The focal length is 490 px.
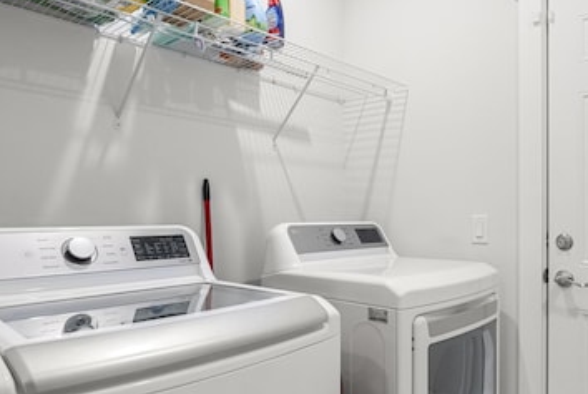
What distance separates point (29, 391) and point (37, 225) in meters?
0.92

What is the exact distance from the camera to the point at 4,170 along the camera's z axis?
1.55 m

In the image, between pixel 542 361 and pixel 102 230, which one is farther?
pixel 542 361

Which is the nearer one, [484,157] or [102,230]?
[102,230]

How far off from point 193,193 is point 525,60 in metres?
1.41

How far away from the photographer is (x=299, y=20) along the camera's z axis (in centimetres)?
239

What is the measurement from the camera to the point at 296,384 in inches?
43.3

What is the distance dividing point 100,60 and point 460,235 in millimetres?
1543

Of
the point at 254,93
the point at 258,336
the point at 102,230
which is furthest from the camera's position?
the point at 254,93

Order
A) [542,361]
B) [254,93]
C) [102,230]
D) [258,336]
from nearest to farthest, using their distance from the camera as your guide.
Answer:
[258,336] → [102,230] → [542,361] → [254,93]

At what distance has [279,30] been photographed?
1.96 m

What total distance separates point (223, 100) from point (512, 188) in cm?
124

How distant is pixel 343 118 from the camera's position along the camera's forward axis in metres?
2.57

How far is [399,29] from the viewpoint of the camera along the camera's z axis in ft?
7.73

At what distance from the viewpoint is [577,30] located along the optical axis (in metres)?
1.75

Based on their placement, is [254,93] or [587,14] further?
[254,93]

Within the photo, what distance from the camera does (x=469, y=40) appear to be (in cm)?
208

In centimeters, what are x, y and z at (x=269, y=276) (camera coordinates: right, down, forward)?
(-8, 30, 185)

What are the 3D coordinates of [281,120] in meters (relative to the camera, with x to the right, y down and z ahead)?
(-0.05, -0.35, 2.28)

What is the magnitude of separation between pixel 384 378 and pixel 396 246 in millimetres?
988

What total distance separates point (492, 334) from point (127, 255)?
1.31m

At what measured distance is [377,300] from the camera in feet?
4.77

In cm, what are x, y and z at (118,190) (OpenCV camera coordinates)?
(-58, -2, 177)
